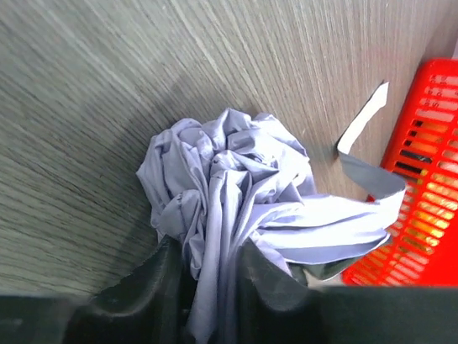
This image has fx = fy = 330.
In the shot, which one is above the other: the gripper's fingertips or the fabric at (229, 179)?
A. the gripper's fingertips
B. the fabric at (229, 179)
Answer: B
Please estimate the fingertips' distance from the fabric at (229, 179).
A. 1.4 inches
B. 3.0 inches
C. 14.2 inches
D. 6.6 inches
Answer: A
